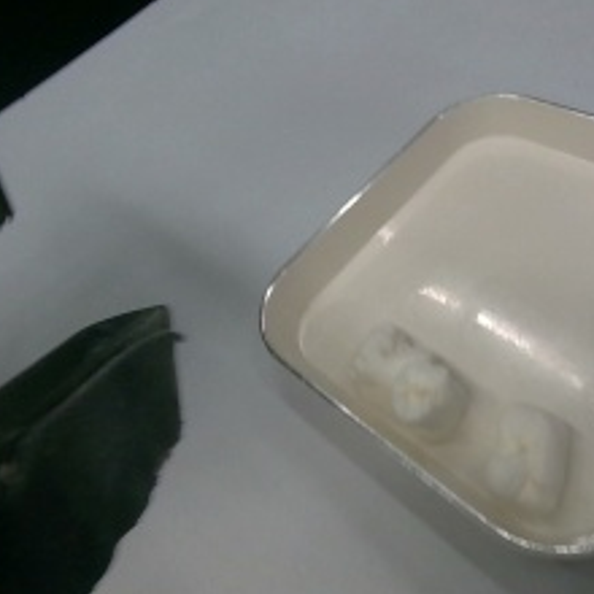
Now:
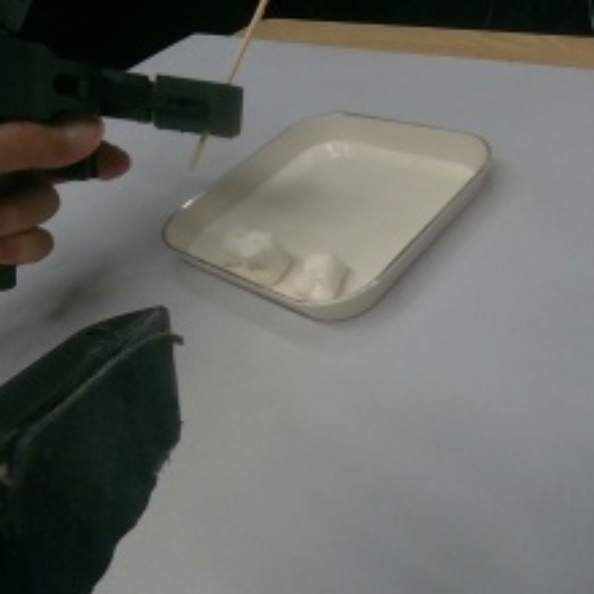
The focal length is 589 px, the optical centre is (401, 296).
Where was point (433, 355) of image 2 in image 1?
out of view
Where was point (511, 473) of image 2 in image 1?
out of view
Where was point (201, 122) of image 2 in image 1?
moved
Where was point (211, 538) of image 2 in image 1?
out of view
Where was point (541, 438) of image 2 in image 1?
out of view
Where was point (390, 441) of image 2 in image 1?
out of view
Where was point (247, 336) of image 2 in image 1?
[407, 547]
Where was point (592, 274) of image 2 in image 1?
out of view
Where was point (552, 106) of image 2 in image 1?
out of view
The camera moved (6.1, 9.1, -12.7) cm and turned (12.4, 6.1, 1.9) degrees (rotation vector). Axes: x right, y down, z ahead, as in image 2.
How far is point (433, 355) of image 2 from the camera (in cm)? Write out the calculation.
In image 1: out of view, so can't triangulate
Estimated depth ≈ 24.9 cm
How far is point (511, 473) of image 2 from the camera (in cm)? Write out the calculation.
In image 1: out of view, so can't triangulate
Estimated depth ≈ 20.3 cm
